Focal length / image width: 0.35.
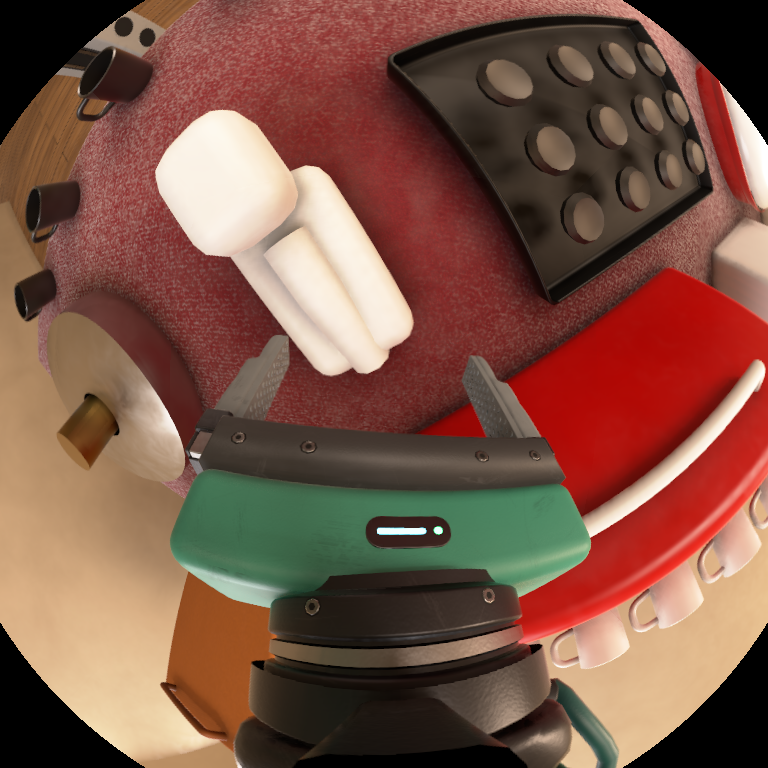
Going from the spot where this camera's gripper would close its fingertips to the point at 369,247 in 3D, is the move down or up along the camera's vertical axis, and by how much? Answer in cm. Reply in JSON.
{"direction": "up", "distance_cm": 11.4}

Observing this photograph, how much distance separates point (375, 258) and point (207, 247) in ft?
0.499

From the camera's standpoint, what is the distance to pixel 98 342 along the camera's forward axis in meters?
0.228

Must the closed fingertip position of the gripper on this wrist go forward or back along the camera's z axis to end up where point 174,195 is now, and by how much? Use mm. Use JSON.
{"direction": "back", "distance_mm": 46}

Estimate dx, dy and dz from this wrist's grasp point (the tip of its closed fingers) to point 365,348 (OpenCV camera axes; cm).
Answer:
(-1.6, -2.1, 11.2)

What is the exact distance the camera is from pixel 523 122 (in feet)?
0.581

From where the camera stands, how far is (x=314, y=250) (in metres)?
0.215

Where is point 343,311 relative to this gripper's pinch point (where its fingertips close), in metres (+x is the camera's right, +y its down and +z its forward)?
(-0.035, -0.052, 0.082)

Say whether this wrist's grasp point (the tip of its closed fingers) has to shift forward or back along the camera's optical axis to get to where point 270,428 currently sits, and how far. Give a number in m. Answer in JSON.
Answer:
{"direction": "back", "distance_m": 0.090}

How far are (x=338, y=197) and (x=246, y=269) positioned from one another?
11.3 centimetres

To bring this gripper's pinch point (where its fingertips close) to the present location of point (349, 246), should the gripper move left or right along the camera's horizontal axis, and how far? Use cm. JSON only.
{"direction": "left", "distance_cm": 2.9}

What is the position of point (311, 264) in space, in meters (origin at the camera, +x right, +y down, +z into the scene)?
(-0.063, -0.103, 0.215)

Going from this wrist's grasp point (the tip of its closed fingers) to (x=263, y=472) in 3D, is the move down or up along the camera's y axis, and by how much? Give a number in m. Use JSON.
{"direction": "down", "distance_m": 0.037}

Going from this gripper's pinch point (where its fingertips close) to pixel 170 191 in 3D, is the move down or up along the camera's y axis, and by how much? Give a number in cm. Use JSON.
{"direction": "up", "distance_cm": 12.1}

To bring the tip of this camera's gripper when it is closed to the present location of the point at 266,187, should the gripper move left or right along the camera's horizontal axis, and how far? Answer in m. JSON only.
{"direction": "left", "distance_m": 0.074}

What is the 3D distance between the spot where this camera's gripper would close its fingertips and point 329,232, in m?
0.139

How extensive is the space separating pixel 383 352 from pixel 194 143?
0.264 m

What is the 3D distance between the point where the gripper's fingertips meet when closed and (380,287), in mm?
116

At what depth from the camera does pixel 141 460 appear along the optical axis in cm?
36.0

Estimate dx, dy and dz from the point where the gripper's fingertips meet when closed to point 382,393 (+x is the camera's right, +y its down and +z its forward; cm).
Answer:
(0.0, 2.9, 23.1)
